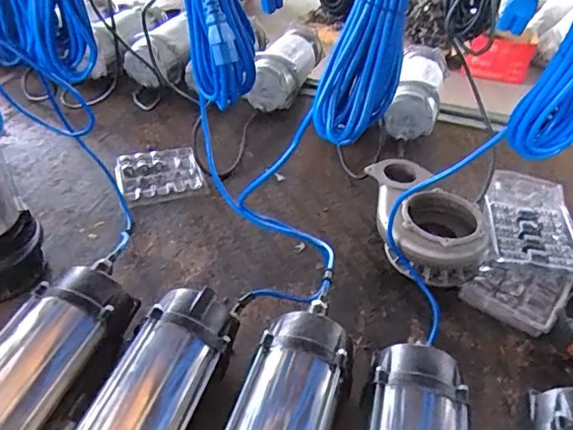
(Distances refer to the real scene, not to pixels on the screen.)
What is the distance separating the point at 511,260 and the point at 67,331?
2.254 feet

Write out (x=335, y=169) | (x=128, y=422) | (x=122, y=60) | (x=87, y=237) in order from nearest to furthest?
(x=128, y=422), (x=87, y=237), (x=335, y=169), (x=122, y=60)

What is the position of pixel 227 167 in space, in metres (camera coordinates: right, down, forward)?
(-0.126, -0.101, 1.059)

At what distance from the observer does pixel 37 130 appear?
3.726ft

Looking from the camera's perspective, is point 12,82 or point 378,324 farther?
point 12,82

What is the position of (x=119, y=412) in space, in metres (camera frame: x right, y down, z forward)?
(-0.178, 0.211, 0.527)

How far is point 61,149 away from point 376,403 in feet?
2.95

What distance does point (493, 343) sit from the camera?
761 millimetres

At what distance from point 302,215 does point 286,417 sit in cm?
48.2

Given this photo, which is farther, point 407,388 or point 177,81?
point 177,81

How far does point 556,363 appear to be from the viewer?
0.74 metres

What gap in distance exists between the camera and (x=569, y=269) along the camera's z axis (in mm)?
819

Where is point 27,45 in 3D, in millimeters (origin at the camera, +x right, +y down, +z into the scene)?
(-369, -242, 704)

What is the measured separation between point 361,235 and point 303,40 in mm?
666

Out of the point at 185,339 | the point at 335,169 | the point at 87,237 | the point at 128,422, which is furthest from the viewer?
the point at 335,169

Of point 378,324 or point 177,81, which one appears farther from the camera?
point 177,81

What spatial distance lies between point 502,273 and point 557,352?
147 millimetres

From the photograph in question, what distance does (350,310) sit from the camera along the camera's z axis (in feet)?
2.58

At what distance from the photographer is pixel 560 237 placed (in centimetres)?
86.6

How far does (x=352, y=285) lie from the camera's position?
0.84m

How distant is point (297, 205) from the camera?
0.99m

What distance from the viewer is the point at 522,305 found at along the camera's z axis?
0.78m

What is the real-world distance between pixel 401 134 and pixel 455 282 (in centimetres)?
42.0
